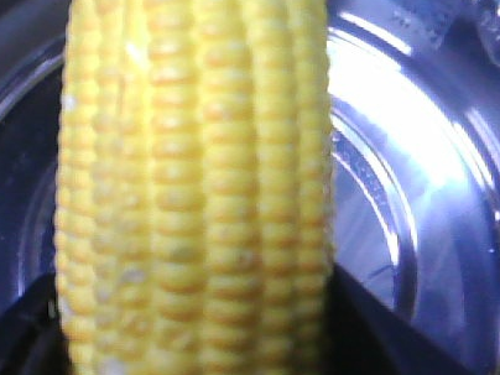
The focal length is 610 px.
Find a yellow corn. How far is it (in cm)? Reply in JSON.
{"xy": [192, 197], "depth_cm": 8.1}
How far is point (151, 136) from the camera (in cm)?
8.3
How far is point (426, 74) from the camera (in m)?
0.199
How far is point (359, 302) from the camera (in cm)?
9.5
